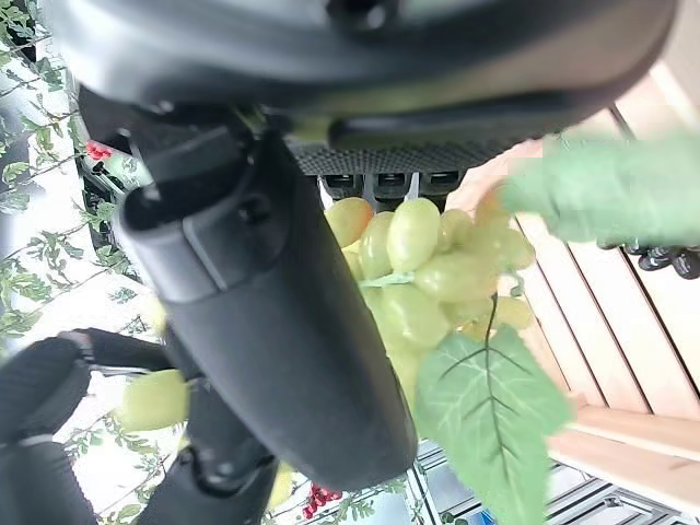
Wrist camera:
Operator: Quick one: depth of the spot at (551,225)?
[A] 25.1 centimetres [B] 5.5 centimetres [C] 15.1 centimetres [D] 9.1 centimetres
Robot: C
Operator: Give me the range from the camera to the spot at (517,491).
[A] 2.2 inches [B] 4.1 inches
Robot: B
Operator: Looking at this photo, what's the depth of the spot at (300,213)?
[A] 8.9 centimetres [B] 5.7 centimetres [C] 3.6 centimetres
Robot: B
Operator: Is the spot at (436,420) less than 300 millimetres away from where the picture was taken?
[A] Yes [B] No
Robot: A
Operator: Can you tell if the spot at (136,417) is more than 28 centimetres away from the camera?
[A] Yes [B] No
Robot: B
